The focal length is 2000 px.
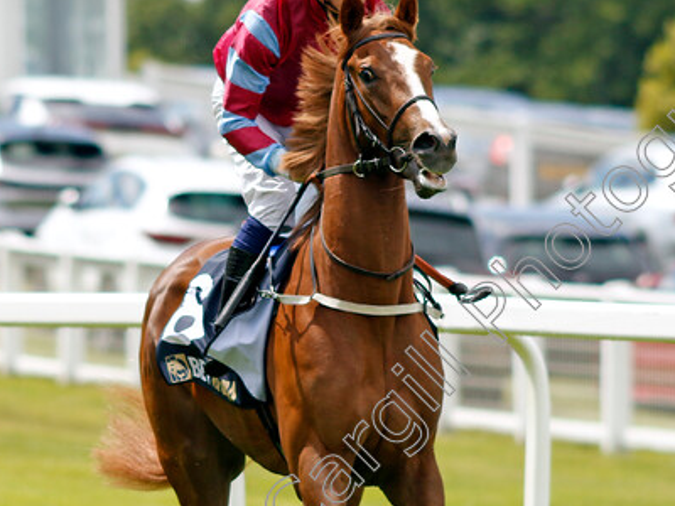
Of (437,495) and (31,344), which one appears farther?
(31,344)

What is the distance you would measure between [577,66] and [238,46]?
5243cm

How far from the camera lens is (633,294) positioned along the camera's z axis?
14035 millimetres

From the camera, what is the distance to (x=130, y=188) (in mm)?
18284

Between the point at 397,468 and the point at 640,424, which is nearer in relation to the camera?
the point at 397,468

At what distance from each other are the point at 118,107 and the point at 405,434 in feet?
83.4

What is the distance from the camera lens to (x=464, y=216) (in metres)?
16.9

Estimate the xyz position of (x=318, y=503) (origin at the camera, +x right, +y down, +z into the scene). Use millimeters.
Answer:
(-51, 656, 5223)

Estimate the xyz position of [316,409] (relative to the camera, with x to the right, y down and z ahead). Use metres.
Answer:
(-0.06, 0.41, 5.26)

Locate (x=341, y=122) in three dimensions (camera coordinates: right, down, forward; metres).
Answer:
(0.01, -0.35, 5.37)

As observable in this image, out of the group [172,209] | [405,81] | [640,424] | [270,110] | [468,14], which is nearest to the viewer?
[405,81]

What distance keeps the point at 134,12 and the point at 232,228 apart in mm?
55409

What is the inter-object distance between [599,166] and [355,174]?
24.5 metres

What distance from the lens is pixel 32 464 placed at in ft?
43.4

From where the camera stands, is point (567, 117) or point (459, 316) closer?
point (459, 316)

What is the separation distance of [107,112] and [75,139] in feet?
19.7

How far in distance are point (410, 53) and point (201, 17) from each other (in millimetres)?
65760

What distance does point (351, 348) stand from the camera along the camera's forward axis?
5.29 metres

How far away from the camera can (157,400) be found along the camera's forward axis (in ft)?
20.1

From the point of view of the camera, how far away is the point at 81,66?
3539cm

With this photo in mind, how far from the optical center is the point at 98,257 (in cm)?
1594

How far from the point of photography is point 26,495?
11856 millimetres

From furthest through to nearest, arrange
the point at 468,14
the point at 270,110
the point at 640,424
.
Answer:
the point at 468,14, the point at 640,424, the point at 270,110
